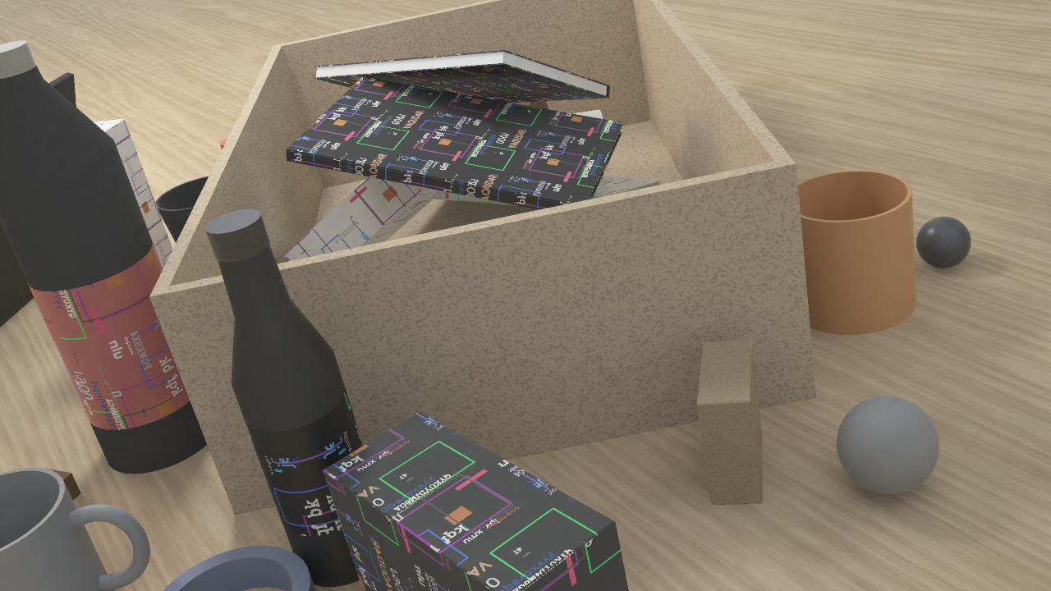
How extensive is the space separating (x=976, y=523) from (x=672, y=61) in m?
0.538

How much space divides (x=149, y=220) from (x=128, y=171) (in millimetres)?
48

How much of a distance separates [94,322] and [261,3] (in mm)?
1708

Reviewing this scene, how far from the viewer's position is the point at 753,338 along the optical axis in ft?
2.408

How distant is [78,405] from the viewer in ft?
3.109

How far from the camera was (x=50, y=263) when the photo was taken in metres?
0.756

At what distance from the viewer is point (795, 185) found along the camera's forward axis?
27.05 inches

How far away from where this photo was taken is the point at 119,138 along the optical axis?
0.981 meters

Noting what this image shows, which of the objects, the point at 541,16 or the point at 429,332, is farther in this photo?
the point at 541,16

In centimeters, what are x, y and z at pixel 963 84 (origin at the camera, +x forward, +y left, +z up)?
(120.4, -46.6, 22.4)

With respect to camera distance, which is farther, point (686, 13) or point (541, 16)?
point (686, 13)

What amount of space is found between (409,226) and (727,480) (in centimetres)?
56.0

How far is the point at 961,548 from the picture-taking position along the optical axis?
0.612 meters

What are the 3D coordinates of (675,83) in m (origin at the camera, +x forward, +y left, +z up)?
(1.035, -0.137, 0.194)

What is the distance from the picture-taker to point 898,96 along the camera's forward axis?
3.970 ft

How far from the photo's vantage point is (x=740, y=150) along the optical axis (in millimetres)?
793

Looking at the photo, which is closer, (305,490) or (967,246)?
(305,490)
